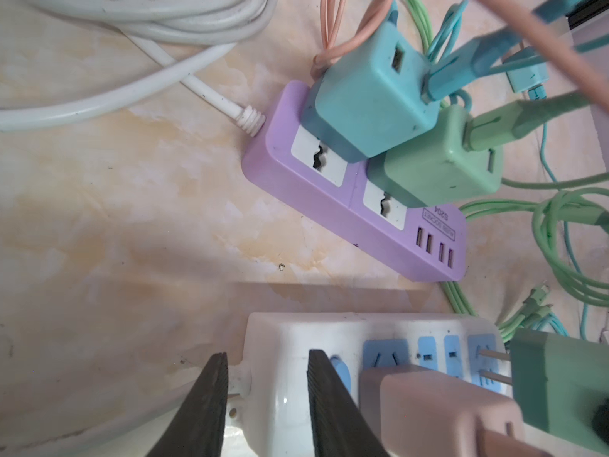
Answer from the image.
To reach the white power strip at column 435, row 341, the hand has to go right.
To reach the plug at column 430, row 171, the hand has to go right.
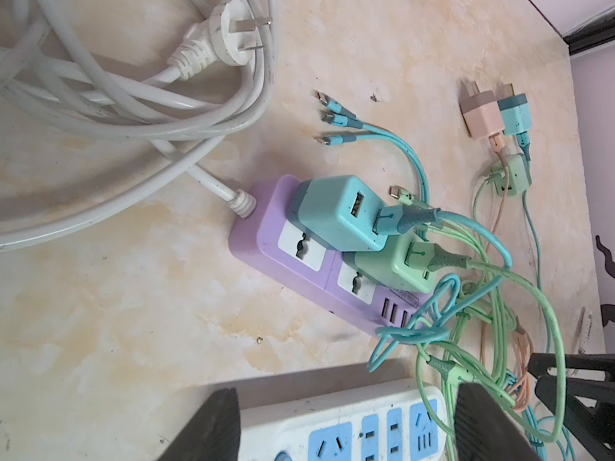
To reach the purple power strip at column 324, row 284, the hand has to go left.
